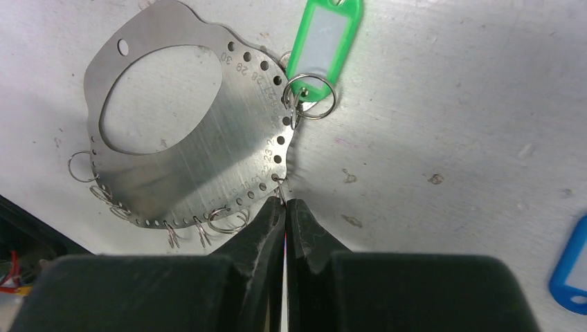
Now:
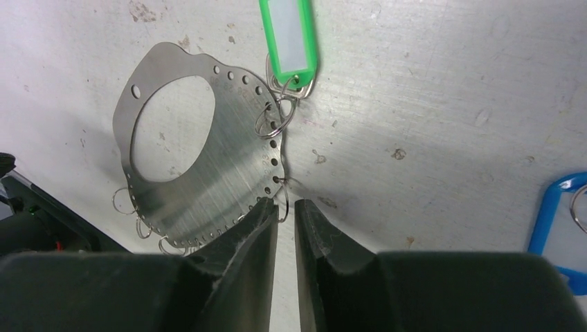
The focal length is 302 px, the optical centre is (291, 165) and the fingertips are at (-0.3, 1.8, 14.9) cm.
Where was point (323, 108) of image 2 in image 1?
[361, 129]
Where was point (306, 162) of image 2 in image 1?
[334, 181]
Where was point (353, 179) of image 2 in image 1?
[384, 200]
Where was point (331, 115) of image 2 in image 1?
[369, 136]
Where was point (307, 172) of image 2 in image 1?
[334, 191]
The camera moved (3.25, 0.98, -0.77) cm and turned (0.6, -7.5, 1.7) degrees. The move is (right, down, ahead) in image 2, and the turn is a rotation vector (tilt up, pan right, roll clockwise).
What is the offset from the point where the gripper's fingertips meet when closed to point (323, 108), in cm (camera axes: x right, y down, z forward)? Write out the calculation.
Same point in image 1: (361, 129)
Lens distortion: small
Without the rotation = (361, 129) rotated by (-0.6, 7.5, -1.7) degrees = (403, 128)
Shift in x = 403 - 323 = 80 px
Pixels from centre = 403 - 291 = 112 px
Depth = (focal length * move right - pixels from centre * move ahead) / shift = (302 * 3.25 - 112 * (-0.77)) / 80 = (981.5 - (-86.24)) / 80 = 1067.74 / 80 = 13.3 cm
Right of the camera = (x - centre x) * depth / focal length = (323 - 291) * 13.3 / 302 = 1.4 cm
Down from the camera = (y - centre y) * depth / focal length = (108 - 165) * 13.3 / 302 = -2.5 cm
From the fingertips = (right, down, depth) - fingertips = (1.4, -2.5, 13.3) - (-0.3, 1.8, 14.9) = (1.7, -4.3, -1.6) cm
Between the fingers? no
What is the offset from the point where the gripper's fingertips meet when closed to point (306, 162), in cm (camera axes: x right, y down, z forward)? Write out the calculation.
Same point in image 1: (334, 181)
Lens distortion: small
Without the rotation = (334, 181) rotated by (-0.6, 7.5, -1.7) degrees = (376, 183)
Shift in x = 376 - 306 = 70 px
Pixels from centre = 376 - 291 = 85 px
Depth = (focal length * move right - pixels from centre * move ahead) / shift = (302 * 3.25 - 85 * (-0.77)) / 70 = (981.5 - (-65.45)) / 70 = 1046.95 / 70 = 15.0 cm
Right of the camera = (x - centre x) * depth / focal length = (306 - 291) * 15.0 / 302 = 0.7 cm
Down from the camera = (y - centre y) * depth / focal length = (162 - 165) * 15.0 / 302 = -0.1 cm
From the fingertips = (right, down, depth) - fingertips = (0.7, -0.1, 15.0) - (-0.3, 1.8, 14.9) = (1.0, -1.9, 0.1) cm
Between the fingers? no
